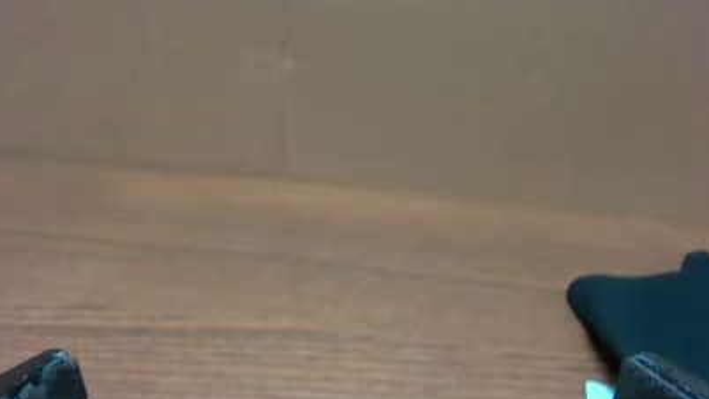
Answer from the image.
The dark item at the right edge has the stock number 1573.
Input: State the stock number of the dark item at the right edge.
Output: 1573
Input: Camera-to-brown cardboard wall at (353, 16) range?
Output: about 56.3 centimeters
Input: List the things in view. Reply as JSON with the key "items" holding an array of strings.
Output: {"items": ["wood-grain surface", "plain brownish-grey panel", "dark item with a rounded corner", "small bright cyan patch", "gripper fingers"]}
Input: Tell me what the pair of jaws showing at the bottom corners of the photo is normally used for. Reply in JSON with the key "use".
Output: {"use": "gripping and picking up objects"}
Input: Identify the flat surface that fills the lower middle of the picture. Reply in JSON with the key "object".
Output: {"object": "wood-grain surface"}
